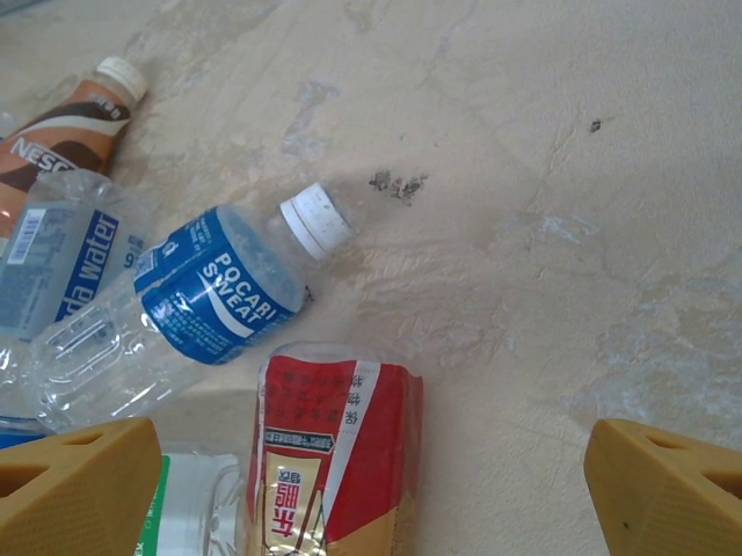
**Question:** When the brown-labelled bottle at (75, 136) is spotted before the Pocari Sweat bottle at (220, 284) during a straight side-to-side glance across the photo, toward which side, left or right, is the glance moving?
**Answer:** Right

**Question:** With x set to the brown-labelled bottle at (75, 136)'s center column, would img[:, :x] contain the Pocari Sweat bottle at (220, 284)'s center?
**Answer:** No

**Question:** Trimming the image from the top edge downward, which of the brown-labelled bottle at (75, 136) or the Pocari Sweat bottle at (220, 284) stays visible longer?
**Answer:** The Pocari Sweat bottle

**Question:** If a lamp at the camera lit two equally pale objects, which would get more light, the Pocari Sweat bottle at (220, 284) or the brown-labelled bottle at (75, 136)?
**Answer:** The Pocari Sweat bottle

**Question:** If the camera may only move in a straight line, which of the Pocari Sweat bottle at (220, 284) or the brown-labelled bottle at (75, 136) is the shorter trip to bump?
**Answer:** The Pocari Sweat bottle

